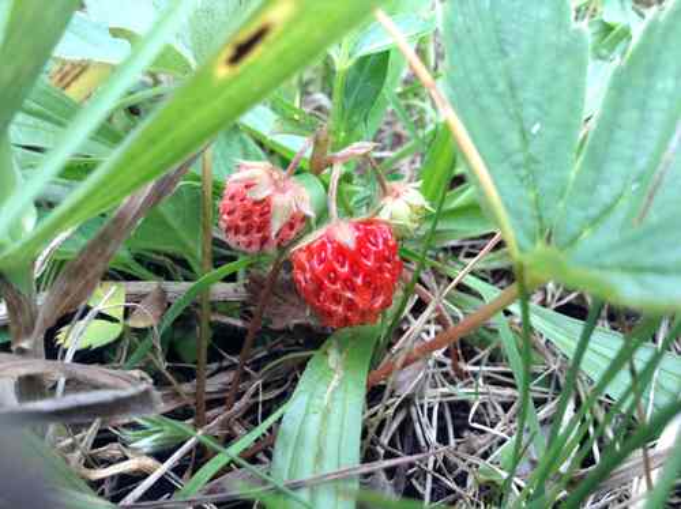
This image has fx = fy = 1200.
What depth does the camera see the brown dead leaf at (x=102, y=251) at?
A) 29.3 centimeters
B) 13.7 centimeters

B

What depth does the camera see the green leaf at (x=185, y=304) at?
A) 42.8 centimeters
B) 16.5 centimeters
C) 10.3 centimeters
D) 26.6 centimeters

B

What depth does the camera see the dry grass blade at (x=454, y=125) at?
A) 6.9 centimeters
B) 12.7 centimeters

B

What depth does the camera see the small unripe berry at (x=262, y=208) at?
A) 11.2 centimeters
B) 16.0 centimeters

B

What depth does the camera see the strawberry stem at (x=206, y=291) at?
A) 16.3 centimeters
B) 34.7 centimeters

A

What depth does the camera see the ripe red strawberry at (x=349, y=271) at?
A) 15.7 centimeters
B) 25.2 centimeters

A

